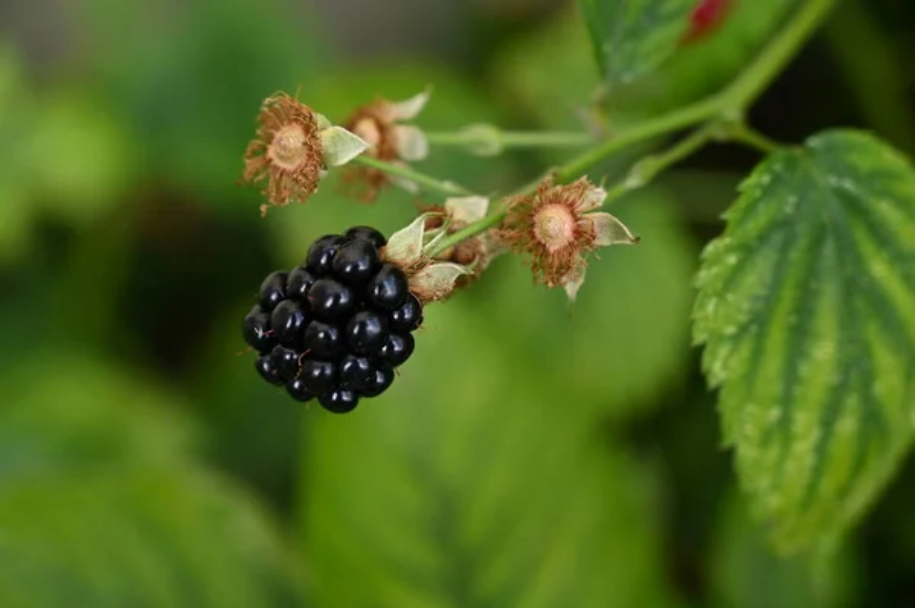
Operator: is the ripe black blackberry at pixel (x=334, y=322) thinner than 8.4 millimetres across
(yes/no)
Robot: No.
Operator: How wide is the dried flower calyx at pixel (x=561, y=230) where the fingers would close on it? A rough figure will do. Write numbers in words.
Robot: Fourteen millimetres.
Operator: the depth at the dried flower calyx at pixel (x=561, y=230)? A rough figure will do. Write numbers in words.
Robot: One hundred eighty millimetres.
